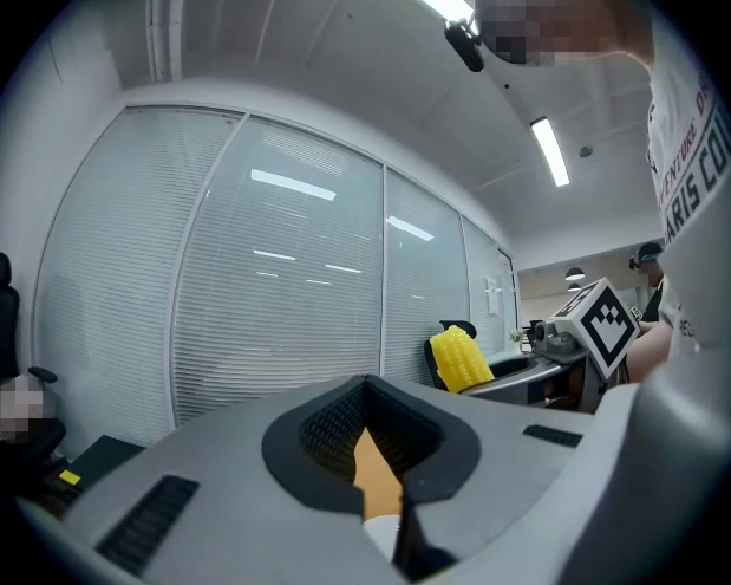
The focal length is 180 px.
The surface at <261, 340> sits 0.7 meters from the camera.
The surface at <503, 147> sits 1.7 meters from the camera.
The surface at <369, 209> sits 1.1 meters from the camera.
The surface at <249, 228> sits 0.7 meters from the camera.
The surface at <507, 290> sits 2.4 meters from the camera.
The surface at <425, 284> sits 1.3 meters from the camera.
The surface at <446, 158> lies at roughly 2.0 meters from the camera.
